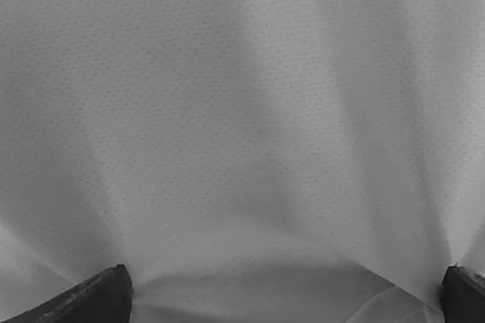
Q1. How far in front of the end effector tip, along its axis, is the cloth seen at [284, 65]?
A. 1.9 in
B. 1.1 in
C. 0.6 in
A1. A

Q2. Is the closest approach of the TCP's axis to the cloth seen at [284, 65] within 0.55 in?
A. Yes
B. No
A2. B

